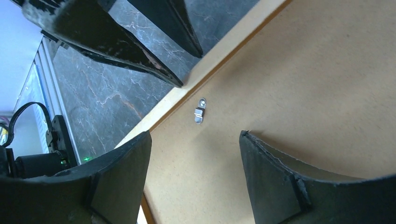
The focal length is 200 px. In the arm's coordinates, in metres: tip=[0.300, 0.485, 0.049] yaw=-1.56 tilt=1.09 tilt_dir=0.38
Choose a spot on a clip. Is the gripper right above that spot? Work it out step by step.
Clip: pixel (199, 111)
Where the gripper would land: (213, 134)
Offset right in the image ≈ -0.013 m
Offset up in the image ≈ 0.020 m
Image right, in the arm's axes = (cos(yaw), sin(yaw)) = (cos(-1.56), sin(-1.56)) = (0.011, -1.000)
Image up, in the arm's axes = (-sin(yaw), cos(yaw)) = (1.000, 0.011)
Move = offset right × image right + offset up × image up = -0.013 × (0.011, -1.000) + 0.020 × (1.000, 0.011) = (0.020, 0.013) m
Target = tip + move = (0.300, 0.485) + (0.020, 0.013) = (0.320, 0.498) m
Distance to move = √(0.020² + 0.013²) = 0.024 m
Lined up (within 0.02 m)? 0.024 ≥ 0.02, so no
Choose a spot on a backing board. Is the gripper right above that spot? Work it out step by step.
Backing board: pixel (303, 93)
Where the gripper would land: (213, 134)
Offset right in the image ≈ 0.070 m
Offset up in the image ≈ 0.027 m
Image right, in the arm's axes = (cos(yaw), sin(yaw)) = (cos(-1.56), sin(-1.56)) = (0.011, -1.000)
Image up, in the arm's axes = (-sin(yaw), cos(yaw)) = (1.000, 0.011)
Move = offset right × image right + offset up × image up = 0.070 × (0.011, -1.000) + 0.027 × (1.000, 0.011) = (0.028, -0.070) m
Target = tip + move = (0.300, 0.485) + (0.028, -0.070) = (0.328, 0.415) m
Distance to move = √(0.028² + (-0.070)²) = 0.075 m
Lined up (within 0.02 m)? 0.075 ≥ 0.02, so no
